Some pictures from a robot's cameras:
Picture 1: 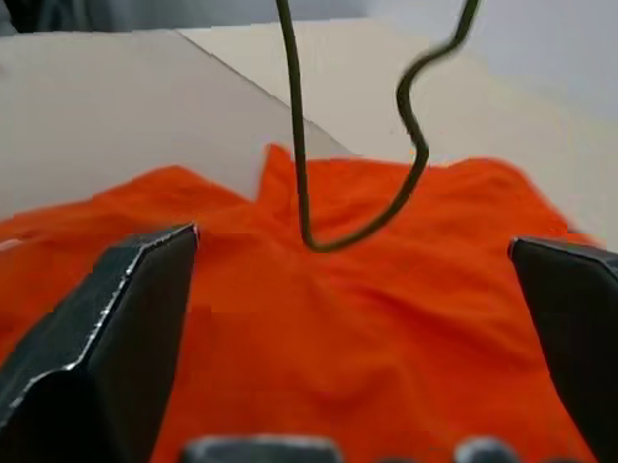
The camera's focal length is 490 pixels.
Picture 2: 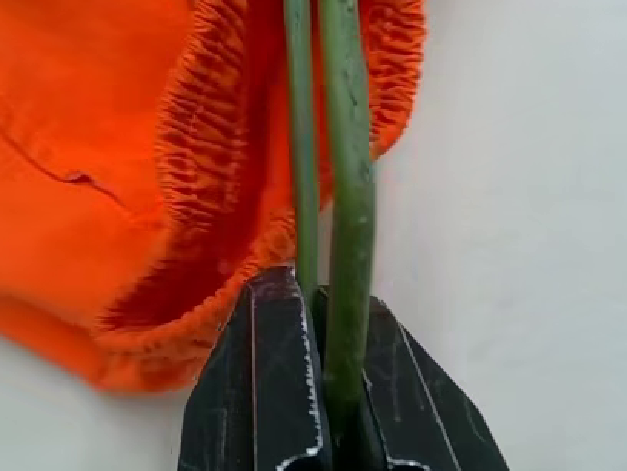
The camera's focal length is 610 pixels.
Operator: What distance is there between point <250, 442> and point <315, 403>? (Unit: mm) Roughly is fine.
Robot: 8
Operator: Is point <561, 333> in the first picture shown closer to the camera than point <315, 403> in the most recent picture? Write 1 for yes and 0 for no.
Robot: 0
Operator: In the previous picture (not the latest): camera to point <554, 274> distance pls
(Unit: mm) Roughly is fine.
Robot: 87
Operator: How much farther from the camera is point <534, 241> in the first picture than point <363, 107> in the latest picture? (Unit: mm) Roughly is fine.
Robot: 30
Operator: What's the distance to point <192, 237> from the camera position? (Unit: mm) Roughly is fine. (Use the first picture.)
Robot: 102
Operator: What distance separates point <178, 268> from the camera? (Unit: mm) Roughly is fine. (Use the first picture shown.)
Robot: 91
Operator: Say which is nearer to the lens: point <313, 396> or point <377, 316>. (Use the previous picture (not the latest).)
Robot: point <313, 396>
